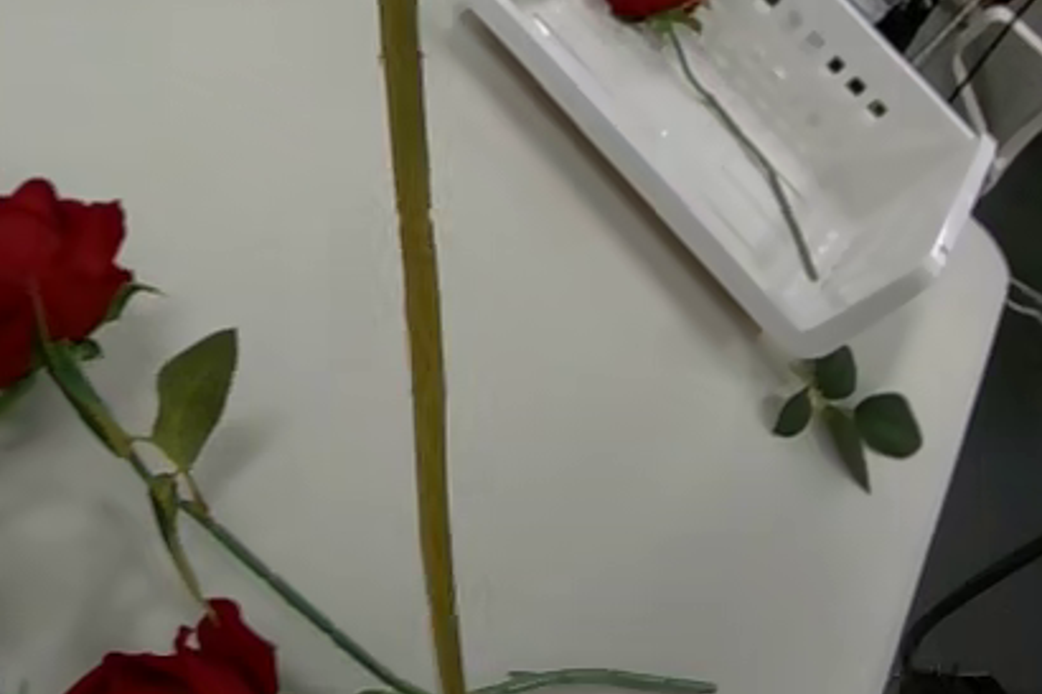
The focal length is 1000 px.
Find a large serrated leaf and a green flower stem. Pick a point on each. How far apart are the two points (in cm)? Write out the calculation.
Large serrated leaf: at (191, 392), depth: about 37.9 cm
Green flower stem: at (776, 184), depth: about 78.0 cm
Difference in the image plane: about 36.6 cm
Depth difference = 78.0 - 37.9 = 40.1 cm
Total distance = sqrt(difference in the image plane^2 + depth difference^2) = sqrt(36.6^2 + 40.1^2) = 54.3 cm
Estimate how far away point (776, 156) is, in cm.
80.6
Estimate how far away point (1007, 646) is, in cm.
176.9
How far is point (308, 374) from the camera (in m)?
0.475
